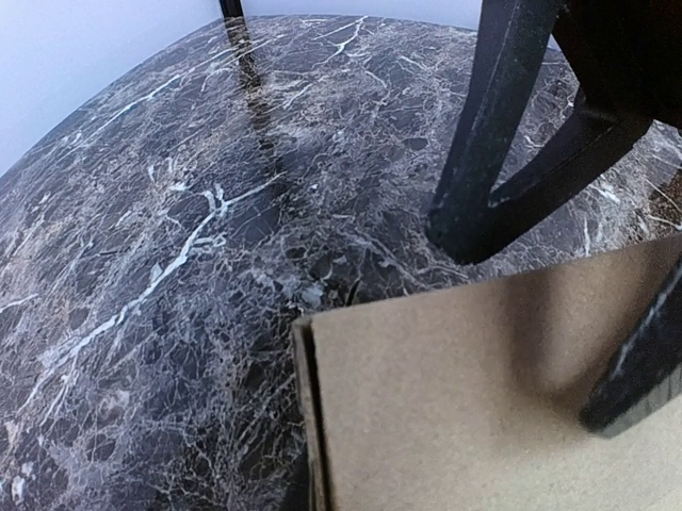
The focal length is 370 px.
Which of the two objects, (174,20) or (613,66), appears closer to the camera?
(613,66)

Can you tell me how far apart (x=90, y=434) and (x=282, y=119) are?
10.10 inches

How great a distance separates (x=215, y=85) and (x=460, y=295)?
36.8cm

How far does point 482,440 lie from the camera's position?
0.151 feet

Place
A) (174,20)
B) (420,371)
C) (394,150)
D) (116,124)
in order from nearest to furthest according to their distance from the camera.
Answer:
1. (420,371)
2. (394,150)
3. (116,124)
4. (174,20)

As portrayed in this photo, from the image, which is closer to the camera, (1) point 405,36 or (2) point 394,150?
(2) point 394,150

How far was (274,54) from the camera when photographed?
377 mm

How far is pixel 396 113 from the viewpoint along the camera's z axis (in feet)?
0.876

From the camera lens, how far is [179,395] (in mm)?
151

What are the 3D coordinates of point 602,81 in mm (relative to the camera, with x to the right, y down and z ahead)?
(67, -43, 66)

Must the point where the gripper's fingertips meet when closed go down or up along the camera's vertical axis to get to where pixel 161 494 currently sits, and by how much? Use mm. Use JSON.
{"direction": "down", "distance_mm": 48}

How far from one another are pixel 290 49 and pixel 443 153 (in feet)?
0.858

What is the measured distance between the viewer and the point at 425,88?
0.289 m

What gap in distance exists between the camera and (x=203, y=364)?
160mm

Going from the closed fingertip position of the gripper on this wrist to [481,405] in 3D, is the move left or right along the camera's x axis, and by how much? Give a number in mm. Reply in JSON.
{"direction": "right", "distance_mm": 20}

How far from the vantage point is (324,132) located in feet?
0.854

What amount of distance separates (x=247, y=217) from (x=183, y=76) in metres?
0.288

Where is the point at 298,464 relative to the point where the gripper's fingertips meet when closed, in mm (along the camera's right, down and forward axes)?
(-16, 28, 37)

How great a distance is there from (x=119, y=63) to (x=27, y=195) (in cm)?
29.7

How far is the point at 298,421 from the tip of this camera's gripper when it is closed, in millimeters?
52

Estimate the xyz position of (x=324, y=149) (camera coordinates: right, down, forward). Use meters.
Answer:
(-0.005, -0.075, 0.247)

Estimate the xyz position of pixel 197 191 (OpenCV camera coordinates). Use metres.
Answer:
(-0.092, -0.046, 0.237)

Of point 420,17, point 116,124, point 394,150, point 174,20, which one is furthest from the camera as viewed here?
point 174,20

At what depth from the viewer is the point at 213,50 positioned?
42.5cm

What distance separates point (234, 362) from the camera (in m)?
0.159

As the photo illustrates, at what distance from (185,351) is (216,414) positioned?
0.037 meters

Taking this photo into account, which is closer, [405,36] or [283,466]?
[283,466]
